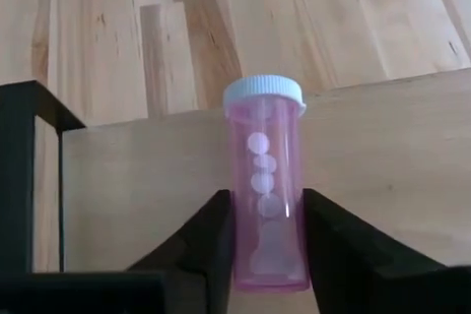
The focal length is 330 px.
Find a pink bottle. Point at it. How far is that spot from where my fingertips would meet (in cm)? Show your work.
Where the fingertips would meet: pixel (269, 202), depth: about 10.9 cm
Pink bottle: pixel (264, 102), depth: about 10.1 cm
Ahead = object depth - fingertip depth = 10.1 - 10.9 = -0.8 cm
Right of the fingertips: about -0.2 cm
Down from the fingertips: about -3.2 cm
Distance = sqrt(ahead^2 + right^2 + down^2) = sqrt((-0.8)^2 + (-0.2)^2 + (-3.2)^2) = 3.3 cm
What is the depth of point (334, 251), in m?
0.074
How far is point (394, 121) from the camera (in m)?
0.129
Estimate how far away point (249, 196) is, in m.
0.096
